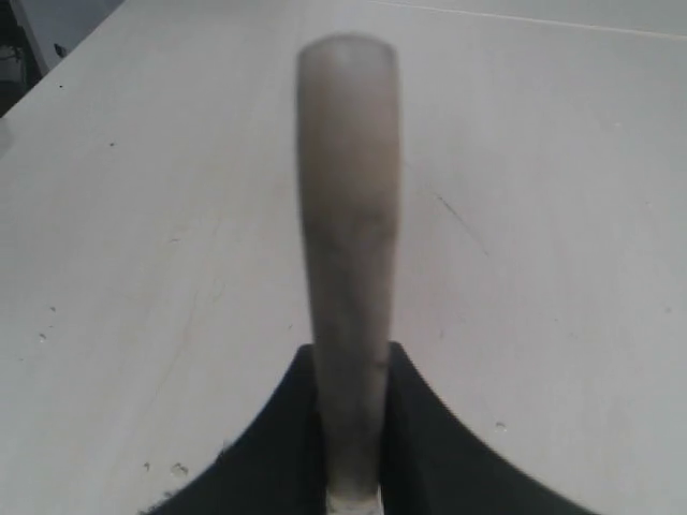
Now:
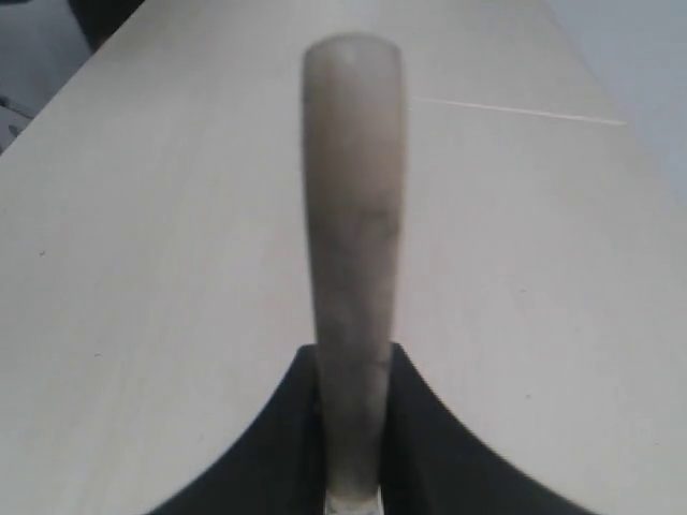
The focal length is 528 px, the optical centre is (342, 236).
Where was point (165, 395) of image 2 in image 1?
[247, 282]
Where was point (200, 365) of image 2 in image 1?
[283, 255]
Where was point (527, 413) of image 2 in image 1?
[667, 323]
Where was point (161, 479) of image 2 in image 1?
[246, 364]
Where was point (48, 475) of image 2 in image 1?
[122, 354]
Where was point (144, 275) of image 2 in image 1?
[218, 167]
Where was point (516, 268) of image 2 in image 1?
[637, 176]
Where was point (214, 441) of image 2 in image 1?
[303, 330]
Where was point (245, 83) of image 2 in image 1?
out of view
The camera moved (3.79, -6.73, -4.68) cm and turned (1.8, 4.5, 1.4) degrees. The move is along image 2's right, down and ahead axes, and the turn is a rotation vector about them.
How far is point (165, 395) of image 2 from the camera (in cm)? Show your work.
Match in image 1: (247, 282)
Lens distortion: small
With the camera's turn undone = (247, 282) rotated by (-1.8, -4.5, -1.4) degrees = (204, 303)
Disparity in y = 303 - 395 = -92 px
Pixels from centre = 303 - 236 = 67 px
Depth = (focal length · move down - pixels from centre · move ahead) / disparity = (528 · (-6.73) - 67 · (-4.68)) / (-92) = (-3553.44 - (-313.56)) / (-92) = -3239.88 / (-92) = 35.2 cm
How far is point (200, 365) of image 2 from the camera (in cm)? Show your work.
Match in image 1: (283, 255)
Lens distortion: small
With the camera's turn undone = (283, 255) rotated by (-1.8, -4.5, -1.4) degrees = (241, 274)
Disparity in y = 274 - 365 = -91 px
Pixels from centre = 274 - 236 = 38 px
Depth = (focal length · move down - pixels from centre · move ahead) / disparity = (528 · (-6.73) - 38 · (-4.68)) / (-91) = (-3553.44 - (-177.84)) / (-91) = -3375.6 / (-91) = 37.1 cm
